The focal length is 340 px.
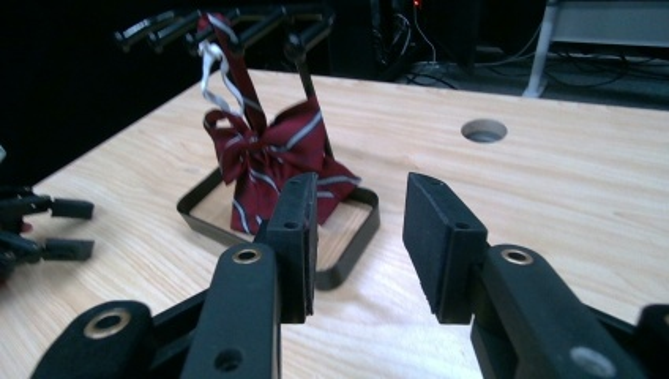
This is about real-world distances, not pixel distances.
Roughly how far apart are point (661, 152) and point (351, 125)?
32.0 cm

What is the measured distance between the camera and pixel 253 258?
0.235 feet

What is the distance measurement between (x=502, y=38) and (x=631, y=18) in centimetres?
67.0

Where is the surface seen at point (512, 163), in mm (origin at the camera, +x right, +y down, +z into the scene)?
(181, -26, 348)

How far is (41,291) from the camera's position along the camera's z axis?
1.130 ft

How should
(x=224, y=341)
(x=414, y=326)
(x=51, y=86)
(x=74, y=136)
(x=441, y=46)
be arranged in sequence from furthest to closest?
(x=441, y=46) → (x=74, y=136) → (x=51, y=86) → (x=414, y=326) → (x=224, y=341)

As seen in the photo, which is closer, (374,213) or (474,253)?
(474,253)

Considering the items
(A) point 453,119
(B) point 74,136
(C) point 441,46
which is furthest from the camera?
(C) point 441,46

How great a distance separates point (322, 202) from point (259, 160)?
0.219ft

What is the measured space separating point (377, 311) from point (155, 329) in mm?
220

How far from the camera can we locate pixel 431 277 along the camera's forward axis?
8.2 cm

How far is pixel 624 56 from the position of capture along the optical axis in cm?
157.4

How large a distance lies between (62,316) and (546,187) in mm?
464

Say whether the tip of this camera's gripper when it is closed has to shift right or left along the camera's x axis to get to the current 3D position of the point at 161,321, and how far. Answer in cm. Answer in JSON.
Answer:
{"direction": "left", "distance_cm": 4.0}

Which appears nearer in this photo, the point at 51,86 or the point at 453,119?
the point at 453,119

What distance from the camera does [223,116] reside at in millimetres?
309

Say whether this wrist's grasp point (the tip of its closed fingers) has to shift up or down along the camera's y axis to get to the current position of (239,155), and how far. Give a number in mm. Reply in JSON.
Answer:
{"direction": "up", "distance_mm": 37}

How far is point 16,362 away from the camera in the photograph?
0.948 feet

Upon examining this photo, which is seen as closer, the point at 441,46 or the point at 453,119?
the point at 453,119

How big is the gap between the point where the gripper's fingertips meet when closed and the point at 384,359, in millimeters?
166

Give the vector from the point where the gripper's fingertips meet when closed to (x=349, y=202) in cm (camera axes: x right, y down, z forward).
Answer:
(0.6, 0.7, 22.4)

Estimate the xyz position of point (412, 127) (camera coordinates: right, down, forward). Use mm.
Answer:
(98, -77, 427)

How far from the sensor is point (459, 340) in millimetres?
234

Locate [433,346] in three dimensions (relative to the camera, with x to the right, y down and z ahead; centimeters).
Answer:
(6.8, 10.8, 23.4)

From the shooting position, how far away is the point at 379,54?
68.25 inches

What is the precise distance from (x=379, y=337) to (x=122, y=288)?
0.816ft

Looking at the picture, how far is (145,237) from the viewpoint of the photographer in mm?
374
